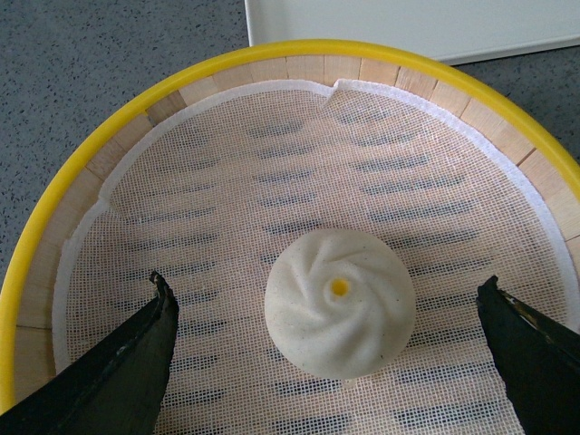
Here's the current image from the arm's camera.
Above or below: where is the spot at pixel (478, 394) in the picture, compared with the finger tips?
Below.
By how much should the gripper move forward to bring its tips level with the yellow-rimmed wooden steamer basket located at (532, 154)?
61 millimetres.
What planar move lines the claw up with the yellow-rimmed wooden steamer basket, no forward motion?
Right 89 millimetres, then up 21 millimetres.
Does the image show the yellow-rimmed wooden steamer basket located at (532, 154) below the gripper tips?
No.
